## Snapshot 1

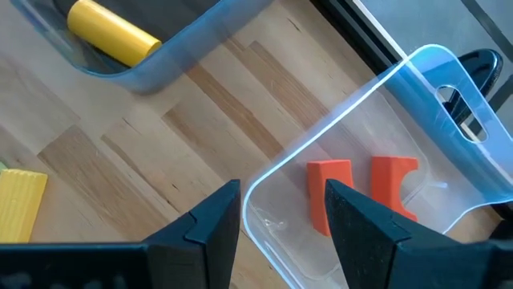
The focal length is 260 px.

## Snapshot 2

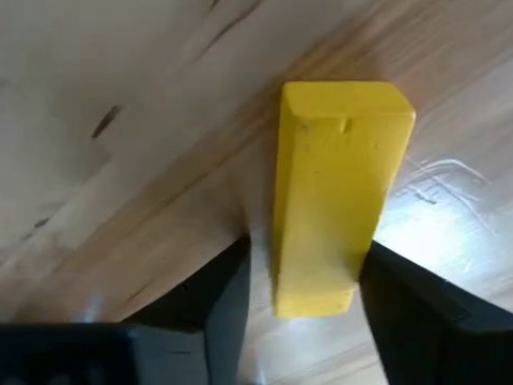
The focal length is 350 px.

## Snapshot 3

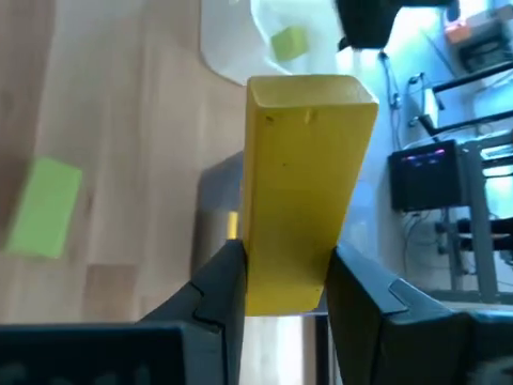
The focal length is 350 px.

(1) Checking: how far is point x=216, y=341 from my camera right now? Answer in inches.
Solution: About 2.1 inches.
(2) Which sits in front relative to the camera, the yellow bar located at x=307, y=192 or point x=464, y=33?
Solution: The yellow bar located at x=307, y=192.
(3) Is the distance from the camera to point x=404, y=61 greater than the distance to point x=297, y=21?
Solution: Yes.
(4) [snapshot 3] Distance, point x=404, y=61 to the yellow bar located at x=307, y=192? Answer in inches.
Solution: About 154.8 inches.
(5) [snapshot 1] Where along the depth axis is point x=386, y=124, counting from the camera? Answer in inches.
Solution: About 10.6 inches.
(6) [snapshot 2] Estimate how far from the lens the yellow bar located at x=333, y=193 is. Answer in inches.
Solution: About 3.0 inches.
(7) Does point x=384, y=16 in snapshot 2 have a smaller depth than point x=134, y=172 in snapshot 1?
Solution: Yes.
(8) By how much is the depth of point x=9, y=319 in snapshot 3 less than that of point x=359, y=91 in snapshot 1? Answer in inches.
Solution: 2.4 inches.
